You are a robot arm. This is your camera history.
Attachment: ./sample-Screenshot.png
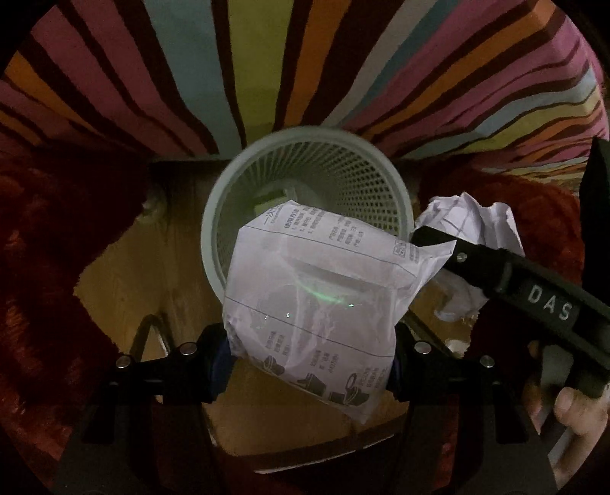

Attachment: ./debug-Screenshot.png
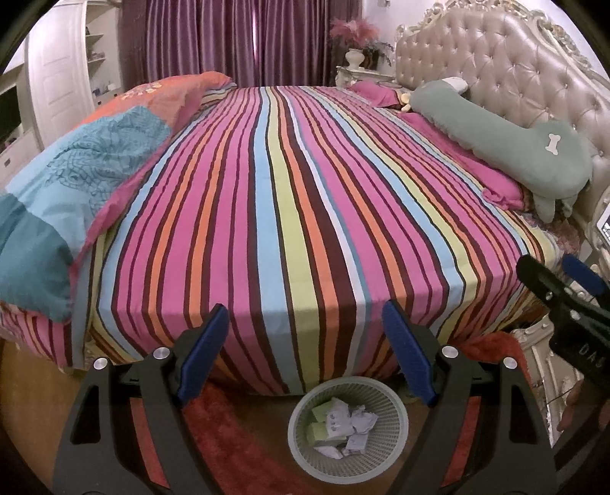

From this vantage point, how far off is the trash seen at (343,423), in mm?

437 mm

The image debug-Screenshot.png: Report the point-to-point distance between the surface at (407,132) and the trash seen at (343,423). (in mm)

953 mm

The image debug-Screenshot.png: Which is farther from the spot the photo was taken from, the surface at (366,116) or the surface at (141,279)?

the surface at (366,116)

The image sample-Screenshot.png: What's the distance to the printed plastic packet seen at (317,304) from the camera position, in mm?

81 mm

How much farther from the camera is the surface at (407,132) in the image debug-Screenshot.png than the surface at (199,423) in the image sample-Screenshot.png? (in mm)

703 mm

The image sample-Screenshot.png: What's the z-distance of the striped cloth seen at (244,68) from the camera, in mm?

108 mm

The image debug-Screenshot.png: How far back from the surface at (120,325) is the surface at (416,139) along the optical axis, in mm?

445 mm

